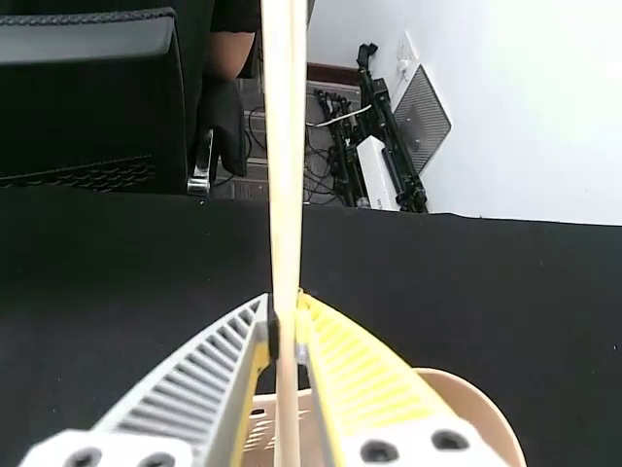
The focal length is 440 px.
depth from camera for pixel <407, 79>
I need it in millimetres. Approx. 1495 mm.
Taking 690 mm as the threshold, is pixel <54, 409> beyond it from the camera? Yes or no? No.
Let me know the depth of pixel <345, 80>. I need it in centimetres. Approx. 194.6 cm.
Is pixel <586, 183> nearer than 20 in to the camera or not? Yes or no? No.
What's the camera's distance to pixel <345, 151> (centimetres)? Approx. 169.7 cm.
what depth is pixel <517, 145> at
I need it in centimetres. Approx. 100.6 cm.
